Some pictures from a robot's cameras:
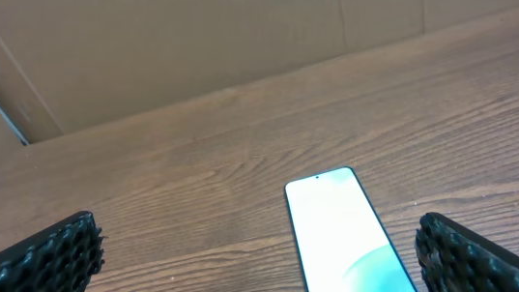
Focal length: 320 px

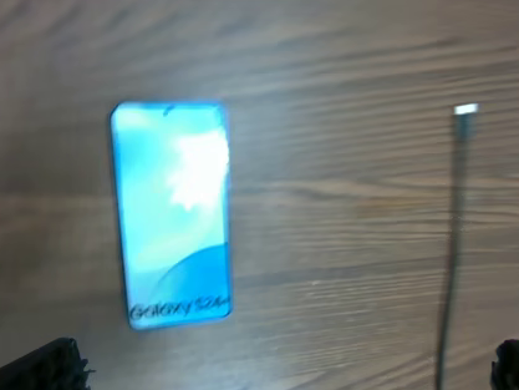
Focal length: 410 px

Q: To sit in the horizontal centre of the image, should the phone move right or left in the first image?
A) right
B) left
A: B
